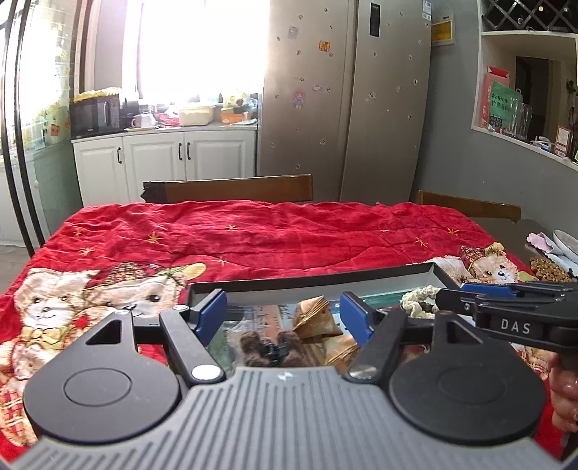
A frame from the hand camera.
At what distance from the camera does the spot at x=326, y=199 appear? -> The depth is 145.2 centimetres.
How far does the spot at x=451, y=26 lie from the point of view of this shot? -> Roughly 94.9 centimetres.
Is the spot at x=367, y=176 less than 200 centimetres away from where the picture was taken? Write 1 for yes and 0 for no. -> 1
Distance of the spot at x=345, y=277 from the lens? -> Approximately 30.9 centimetres.
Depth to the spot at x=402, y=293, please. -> That's 32.1 centimetres.
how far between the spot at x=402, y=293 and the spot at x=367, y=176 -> Roughly 119.3 centimetres.
